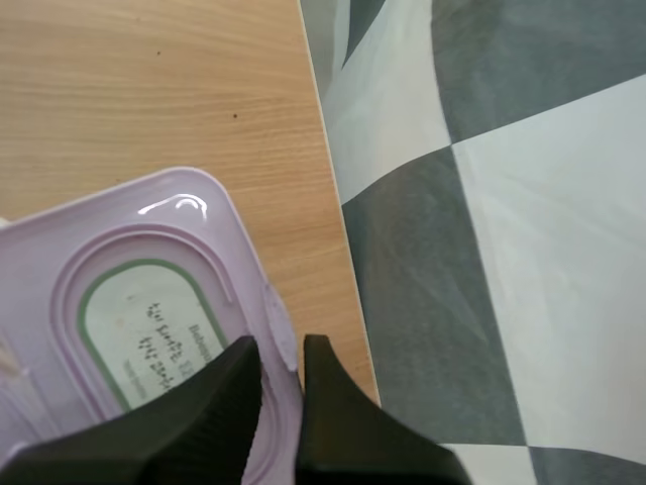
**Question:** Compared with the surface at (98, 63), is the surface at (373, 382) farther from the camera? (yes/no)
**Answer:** yes

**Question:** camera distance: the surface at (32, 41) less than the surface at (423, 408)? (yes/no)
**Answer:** yes

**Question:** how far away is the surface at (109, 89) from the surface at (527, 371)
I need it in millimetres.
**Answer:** ~243mm

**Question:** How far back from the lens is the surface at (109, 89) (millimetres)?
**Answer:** ~187mm

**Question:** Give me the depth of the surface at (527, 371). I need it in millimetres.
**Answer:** ~187mm

